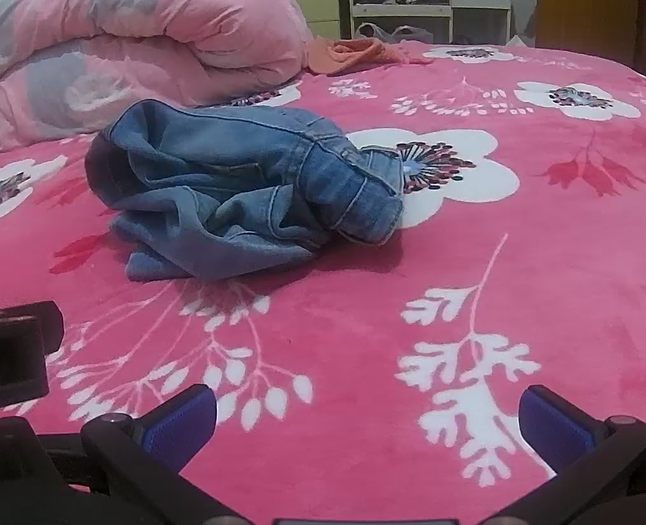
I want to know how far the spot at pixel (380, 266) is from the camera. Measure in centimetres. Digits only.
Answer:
33.8
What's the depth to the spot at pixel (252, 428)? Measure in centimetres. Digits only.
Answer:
22.8
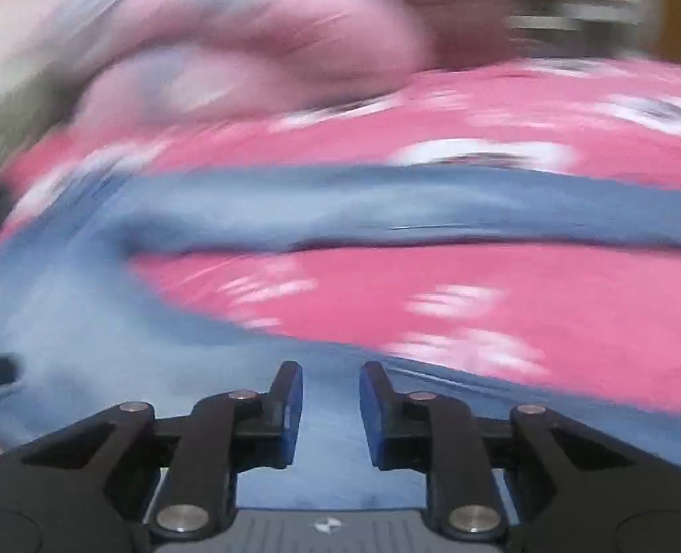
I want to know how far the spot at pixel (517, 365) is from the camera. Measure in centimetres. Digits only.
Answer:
26.4
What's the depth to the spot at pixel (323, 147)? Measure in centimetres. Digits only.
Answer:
65.6
